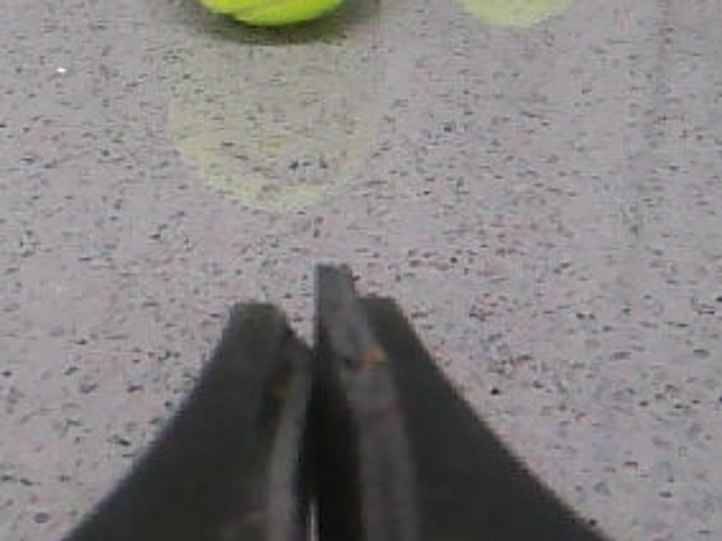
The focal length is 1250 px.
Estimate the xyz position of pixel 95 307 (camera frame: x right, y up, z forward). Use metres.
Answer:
(-0.054, -0.007, 0.257)

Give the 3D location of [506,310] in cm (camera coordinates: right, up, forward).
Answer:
(2.9, -0.8, 25.8)

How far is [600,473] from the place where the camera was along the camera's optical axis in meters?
0.219

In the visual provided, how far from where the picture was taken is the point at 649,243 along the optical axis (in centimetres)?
27.9

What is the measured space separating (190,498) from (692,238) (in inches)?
8.41

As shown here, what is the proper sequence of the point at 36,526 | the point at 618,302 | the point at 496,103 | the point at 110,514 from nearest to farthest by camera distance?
the point at 110,514
the point at 36,526
the point at 618,302
the point at 496,103

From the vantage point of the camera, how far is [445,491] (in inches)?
3.35

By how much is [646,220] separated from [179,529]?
0.728 ft

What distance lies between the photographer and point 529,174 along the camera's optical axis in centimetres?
30.3

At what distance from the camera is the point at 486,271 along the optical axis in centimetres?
26.9

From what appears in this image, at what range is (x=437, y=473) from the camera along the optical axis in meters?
0.088

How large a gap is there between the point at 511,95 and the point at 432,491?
266mm

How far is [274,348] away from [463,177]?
197 millimetres

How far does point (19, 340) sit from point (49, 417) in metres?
0.025

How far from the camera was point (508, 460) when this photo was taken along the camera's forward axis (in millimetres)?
91

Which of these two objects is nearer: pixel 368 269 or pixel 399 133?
pixel 368 269

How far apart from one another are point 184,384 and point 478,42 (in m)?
0.175

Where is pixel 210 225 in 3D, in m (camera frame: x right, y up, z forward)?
(-0.034, 0.010, 0.283)

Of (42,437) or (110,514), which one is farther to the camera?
(42,437)

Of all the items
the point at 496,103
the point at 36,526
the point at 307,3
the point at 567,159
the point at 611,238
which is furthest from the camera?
the point at 307,3

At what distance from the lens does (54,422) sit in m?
0.227

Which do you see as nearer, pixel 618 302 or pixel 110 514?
pixel 110 514

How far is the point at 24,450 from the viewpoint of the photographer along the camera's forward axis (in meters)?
0.222
